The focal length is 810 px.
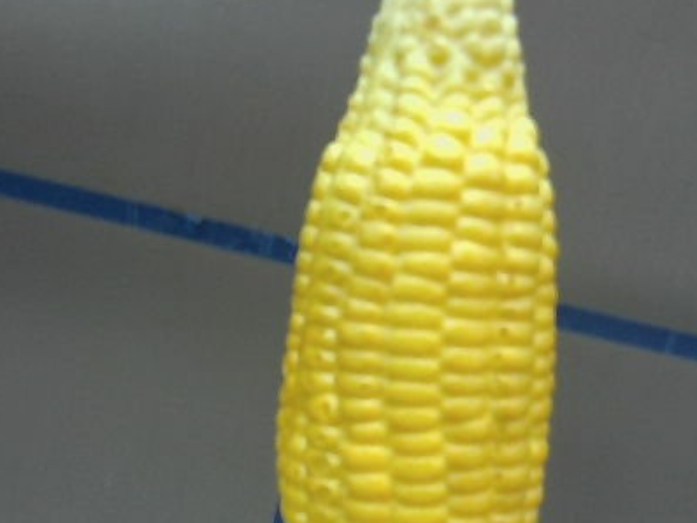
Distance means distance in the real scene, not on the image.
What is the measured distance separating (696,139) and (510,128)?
18.6 centimetres

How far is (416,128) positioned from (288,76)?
169 millimetres

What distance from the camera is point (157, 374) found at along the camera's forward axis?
312mm

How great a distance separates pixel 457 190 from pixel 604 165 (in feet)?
0.593

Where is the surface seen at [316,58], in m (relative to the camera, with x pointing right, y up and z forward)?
(-0.011, 0.069, 0.280)

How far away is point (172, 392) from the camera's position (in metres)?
0.314

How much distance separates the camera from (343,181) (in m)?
0.125

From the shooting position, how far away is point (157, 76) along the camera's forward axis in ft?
0.923

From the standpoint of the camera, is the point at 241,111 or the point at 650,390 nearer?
the point at 241,111

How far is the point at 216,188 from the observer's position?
0.957ft

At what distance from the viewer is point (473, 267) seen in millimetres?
121

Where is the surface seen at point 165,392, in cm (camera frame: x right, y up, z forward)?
(-7.1, -5.1, 31.4)

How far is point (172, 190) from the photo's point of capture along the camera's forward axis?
29.2cm

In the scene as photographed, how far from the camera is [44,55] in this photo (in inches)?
11.06

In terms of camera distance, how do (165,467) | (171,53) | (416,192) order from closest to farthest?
(416,192) < (171,53) < (165,467)

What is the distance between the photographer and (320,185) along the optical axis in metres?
0.129

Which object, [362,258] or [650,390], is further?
[650,390]

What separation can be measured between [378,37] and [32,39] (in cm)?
19.4

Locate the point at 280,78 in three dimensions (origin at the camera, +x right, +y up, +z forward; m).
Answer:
(-0.024, 0.063, 0.281)

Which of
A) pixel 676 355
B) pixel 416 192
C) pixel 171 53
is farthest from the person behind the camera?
pixel 676 355

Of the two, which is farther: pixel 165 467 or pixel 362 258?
pixel 165 467

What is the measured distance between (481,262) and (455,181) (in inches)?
0.50

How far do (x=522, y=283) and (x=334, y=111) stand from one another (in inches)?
6.83
